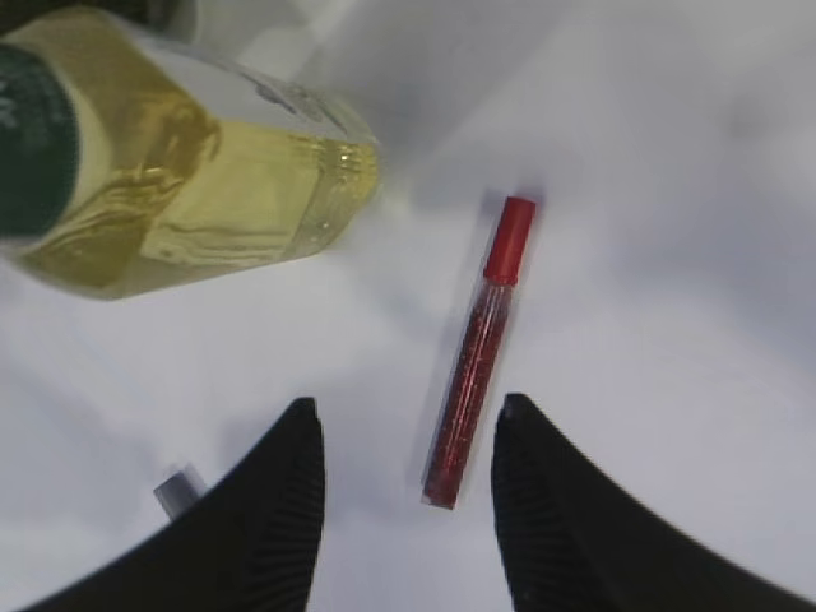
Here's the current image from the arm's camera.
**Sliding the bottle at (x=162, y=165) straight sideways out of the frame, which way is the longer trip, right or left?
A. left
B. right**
B

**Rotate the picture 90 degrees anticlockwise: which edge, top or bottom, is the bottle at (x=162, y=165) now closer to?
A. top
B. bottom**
B

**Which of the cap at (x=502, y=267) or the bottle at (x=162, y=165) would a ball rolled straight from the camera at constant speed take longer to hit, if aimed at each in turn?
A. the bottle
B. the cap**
B

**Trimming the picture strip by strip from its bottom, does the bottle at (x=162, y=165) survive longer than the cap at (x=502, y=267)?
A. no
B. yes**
B

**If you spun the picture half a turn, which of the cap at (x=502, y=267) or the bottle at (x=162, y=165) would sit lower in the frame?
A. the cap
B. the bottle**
B

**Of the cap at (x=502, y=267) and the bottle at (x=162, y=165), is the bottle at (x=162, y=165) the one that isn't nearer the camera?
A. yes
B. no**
B

